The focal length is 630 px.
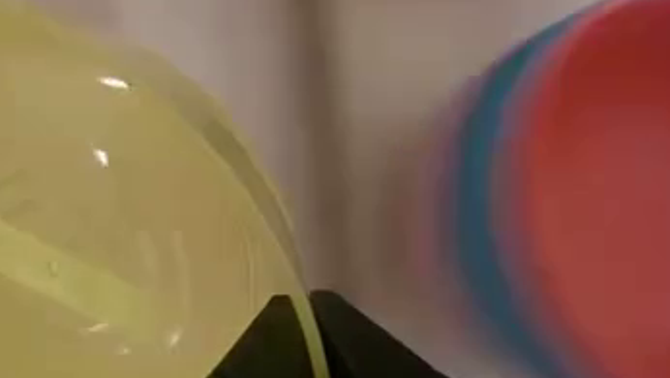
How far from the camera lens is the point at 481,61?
1.114ft

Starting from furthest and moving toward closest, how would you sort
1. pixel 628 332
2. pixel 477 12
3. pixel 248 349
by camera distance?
pixel 477 12, pixel 628 332, pixel 248 349

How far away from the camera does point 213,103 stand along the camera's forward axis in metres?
0.318

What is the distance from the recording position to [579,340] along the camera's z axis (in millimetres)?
187

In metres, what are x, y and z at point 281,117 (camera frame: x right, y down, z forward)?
(-0.029, -0.038, 0.332)

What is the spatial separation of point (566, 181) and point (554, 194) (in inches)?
0.40

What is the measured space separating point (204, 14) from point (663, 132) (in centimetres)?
21.1

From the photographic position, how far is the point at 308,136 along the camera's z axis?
1.109 feet

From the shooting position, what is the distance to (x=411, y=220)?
1.033 feet

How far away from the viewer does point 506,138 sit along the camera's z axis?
200mm

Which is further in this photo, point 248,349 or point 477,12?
point 477,12

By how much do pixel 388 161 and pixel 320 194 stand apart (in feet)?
0.148

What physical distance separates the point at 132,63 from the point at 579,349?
0.758 ft

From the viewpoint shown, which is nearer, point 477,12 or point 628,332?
point 628,332

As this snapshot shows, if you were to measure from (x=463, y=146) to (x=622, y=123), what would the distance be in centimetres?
6.1

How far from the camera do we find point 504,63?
0.733 feet

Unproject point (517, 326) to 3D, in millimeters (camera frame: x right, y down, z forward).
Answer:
(57, 44, 209)

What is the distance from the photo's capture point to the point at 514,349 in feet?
0.718

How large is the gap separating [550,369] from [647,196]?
72 millimetres

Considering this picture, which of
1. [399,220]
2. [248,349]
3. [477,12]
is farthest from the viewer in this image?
[477,12]

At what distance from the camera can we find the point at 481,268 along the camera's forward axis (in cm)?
21.4

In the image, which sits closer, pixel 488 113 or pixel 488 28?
pixel 488 113

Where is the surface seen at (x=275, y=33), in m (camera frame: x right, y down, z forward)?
(-0.033, -0.082, 0.335)
